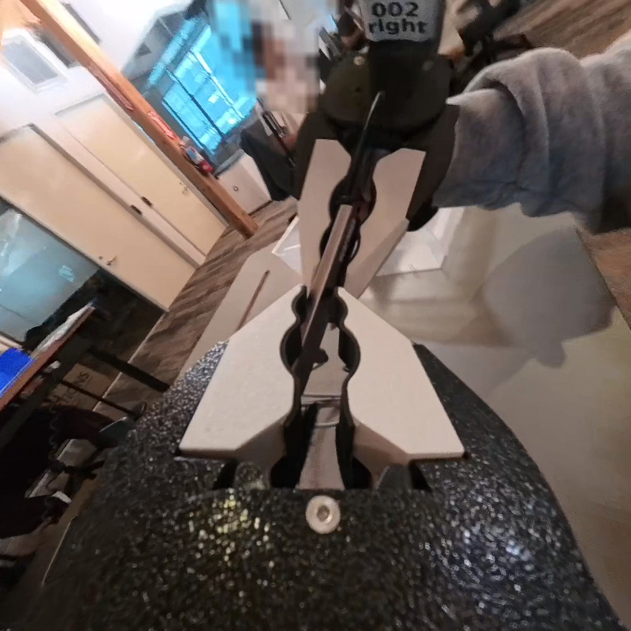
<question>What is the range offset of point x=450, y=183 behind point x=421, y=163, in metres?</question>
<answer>0.071 m</answer>
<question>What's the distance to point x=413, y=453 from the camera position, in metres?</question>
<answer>0.063 m</answer>
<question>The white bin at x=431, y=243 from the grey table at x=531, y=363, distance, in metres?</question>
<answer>0.180 m</answer>
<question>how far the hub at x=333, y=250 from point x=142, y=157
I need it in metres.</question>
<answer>5.534 m</answer>
